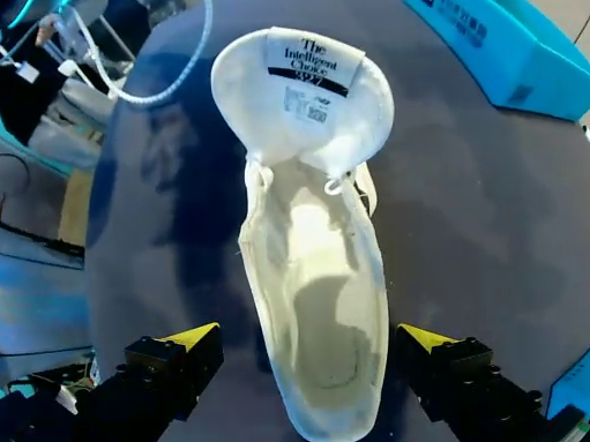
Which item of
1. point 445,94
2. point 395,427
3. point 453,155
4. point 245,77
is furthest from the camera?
point 445,94

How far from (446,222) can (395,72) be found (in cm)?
21.7

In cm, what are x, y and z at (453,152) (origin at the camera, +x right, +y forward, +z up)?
(17.7, 22.6, 8.1)

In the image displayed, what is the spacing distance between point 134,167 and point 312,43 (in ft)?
1.062

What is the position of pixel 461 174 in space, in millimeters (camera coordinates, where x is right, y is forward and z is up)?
(180, 218, 55)

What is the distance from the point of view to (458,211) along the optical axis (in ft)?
0.685

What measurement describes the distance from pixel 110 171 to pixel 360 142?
0.387 m

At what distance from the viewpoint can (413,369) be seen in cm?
7.6

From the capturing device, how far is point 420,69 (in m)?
0.267

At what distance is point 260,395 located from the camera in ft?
0.630

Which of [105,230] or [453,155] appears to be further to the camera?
[105,230]

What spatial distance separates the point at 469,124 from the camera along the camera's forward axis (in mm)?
233

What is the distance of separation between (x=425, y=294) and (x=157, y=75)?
0.552m

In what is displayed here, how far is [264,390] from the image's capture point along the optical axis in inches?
7.59

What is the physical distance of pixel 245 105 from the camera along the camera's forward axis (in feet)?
0.344

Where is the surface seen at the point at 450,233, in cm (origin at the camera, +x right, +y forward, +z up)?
(15.4, 20.5, -1.0)

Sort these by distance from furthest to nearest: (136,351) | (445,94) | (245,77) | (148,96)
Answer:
(148,96)
(445,94)
(245,77)
(136,351)

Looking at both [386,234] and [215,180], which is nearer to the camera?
[386,234]

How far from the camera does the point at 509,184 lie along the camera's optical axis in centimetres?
20.5

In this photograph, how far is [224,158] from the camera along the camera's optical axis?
10.46 inches

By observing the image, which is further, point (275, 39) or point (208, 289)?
point (208, 289)

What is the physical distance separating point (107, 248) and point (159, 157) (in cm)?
14.6

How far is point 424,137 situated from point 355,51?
20.9 centimetres
